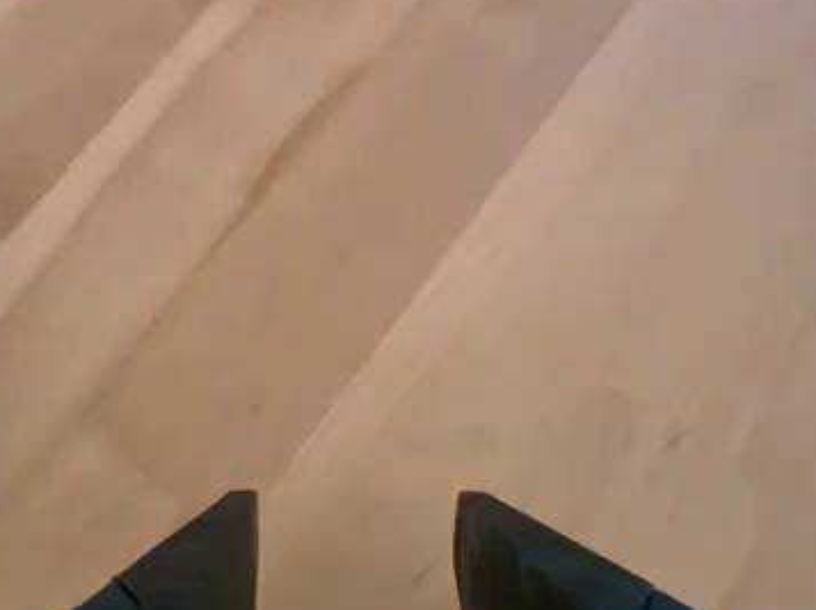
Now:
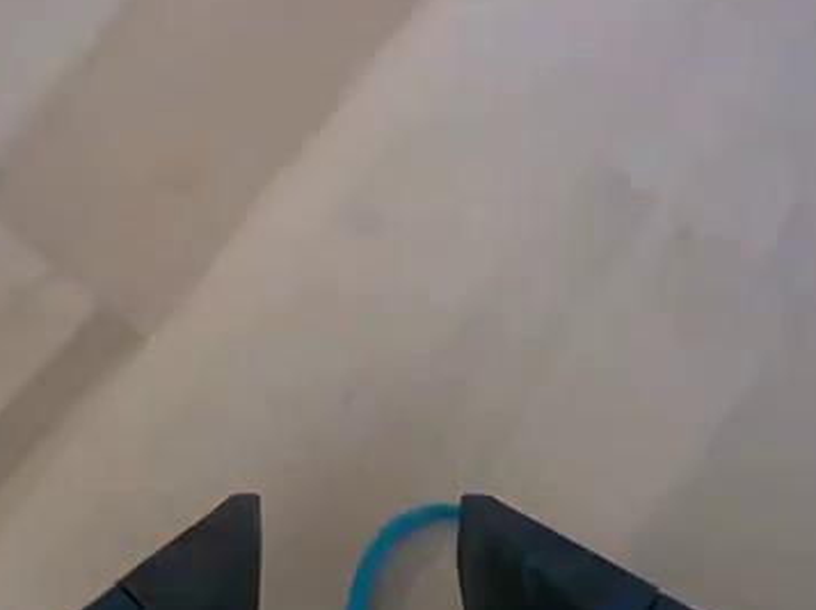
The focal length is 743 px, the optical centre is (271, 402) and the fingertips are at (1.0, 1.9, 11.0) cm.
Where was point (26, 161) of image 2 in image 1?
[124, 384]
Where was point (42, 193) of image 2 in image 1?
[137, 412]
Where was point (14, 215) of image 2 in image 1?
[116, 431]
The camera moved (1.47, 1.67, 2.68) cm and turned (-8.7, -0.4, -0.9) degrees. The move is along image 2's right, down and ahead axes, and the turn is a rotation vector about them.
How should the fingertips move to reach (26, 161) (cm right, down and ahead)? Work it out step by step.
Same point in image 1: (124, 384)
Lens distortion: small
With the camera's turn undone = (124, 384) rotated by (8.7, 0.4, 0.9) degrees = (128, 268)
Shift in y = 268 - 161 = 107 px
Pixels from centre = 268 - 402 = -134 px
Depth = (focal length * move down - pixels from centre * move ahead) / shift = (743 * 1.67 - (-134) * 2.68) / 107 = (1240.81 - (-359.12)) / 107 = 1599.93 / 107 = 15.0 cm
Right of the camera = (x - centre x) * depth / focal length = (26 - 271) * 15.0 / 743 = -4.9 cm
Down from the camera = (y - centre y) * depth / focal length = (161 - 402) * 15.0 / 743 = -4.9 cm
From the fingertips = (right, down, depth) - fingertips = (-4.9, -4.9, 15.0) - (1.0, 1.9, 11.0) = (-5.9, -6.8, 4.0) cm
Would the fingertips close on that exact spot? no
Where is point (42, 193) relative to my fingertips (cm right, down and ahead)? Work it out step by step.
Same point in image 1: (137, 412)
Lens distortion: small
With the camera's turn undone = (137, 412) rotated by (8.7, 0.4, 0.9) degrees = (142, 296)
Shift in y = 296 - 193 = 103 px
Pixels from centre = 296 - 402 = -106 px
Depth = (focal length * move down - pixels from centre * move ahead) / shift = (743 * 1.67 - (-106) * 2.68) / 103 = (1240.81 - (-284.08)) / 103 = 1524.89 / 103 = 14.8 cm
Right of the camera = (x - centre x) * depth / focal length = (42 - 271) * 14.8 / 743 = -4.6 cm
Down from the camera = (y - centre y) * depth / focal length = (193 - 402) * 14.8 / 743 = -4.2 cm
From the fingertips = (right, down, depth) - fingertips = (-4.6, -4.2, 14.8) - (1.0, 1.9, 11.0) = (-5.6, -6.1, 3.8) cm
Would the fingertips close on that exact spot? no
